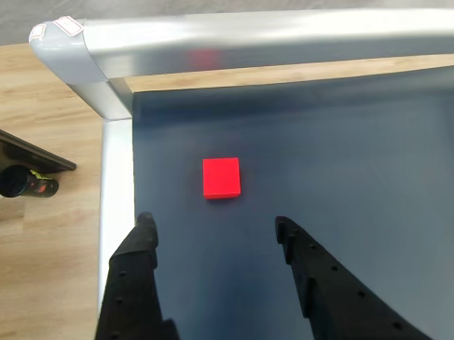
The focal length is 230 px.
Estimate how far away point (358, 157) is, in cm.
23.8
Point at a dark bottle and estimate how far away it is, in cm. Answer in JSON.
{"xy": [22, 183], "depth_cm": 76.3}
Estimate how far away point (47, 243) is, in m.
0.863
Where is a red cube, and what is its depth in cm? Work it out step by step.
Position in the image: (221, 178)
Endpoints: (222, 157), (222, 198)
Span in pixels = 198 - 157 = 41 px
True span ≈ 3.4 cm
Depth = focal length * true span / span in pixels = 230 * 3.4 / 41 = 19.1 cm
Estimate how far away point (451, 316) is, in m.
0.202
